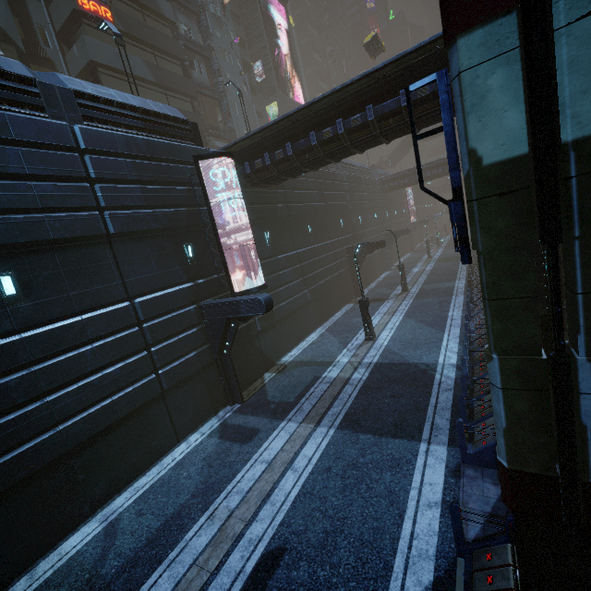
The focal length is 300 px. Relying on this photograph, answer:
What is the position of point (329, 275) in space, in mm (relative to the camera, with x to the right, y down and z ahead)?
(2768, -1630, 24266)

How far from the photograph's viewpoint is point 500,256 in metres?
5.17

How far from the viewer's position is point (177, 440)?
11930mm

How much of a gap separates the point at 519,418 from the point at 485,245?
135 inches

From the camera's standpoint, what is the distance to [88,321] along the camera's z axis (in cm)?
932

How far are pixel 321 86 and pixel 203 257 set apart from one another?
7479 cm

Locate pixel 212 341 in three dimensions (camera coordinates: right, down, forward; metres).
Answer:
(-3.64, 2.01, 13.01)

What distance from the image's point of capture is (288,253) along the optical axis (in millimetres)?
19562

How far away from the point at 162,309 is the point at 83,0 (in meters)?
23.2

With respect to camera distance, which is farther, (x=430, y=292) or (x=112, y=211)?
(x=430, y=292)

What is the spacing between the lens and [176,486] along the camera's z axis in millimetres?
9461

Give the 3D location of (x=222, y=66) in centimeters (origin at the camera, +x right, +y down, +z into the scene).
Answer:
(-863, -2696, 3472)

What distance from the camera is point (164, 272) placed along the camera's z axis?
1198 centimetres

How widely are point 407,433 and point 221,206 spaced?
12834 millimetres

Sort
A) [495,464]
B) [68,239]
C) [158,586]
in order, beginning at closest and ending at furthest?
[158,586]
[495,464]
[68,239]

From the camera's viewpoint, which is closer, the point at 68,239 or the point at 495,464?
the point at 495,464

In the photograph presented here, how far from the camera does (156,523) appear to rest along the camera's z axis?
8.24 meters

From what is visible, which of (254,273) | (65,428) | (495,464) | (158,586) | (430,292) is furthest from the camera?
(430,292)

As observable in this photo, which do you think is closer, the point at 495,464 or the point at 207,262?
the point at 495,464

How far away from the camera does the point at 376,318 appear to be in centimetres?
2112

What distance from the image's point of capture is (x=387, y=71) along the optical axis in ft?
37.8

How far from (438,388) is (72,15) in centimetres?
3086

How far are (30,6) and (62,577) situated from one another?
31071 mm
